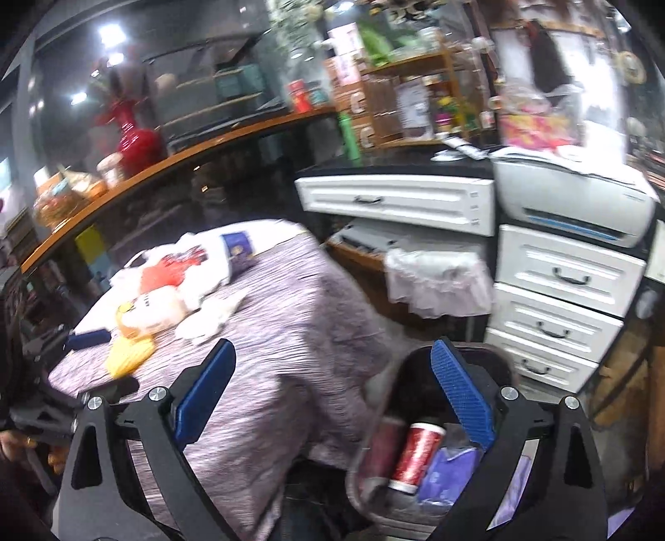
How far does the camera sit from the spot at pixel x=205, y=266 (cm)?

about 38.6 centimetres

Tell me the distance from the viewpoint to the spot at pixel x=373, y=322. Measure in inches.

about 16.7 inches

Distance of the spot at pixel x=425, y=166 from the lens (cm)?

about 59.4 centimetres

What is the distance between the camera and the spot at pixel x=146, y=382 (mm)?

about 231 millimetres

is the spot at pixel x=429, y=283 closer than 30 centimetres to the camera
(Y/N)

N

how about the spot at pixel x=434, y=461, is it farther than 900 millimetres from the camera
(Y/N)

N

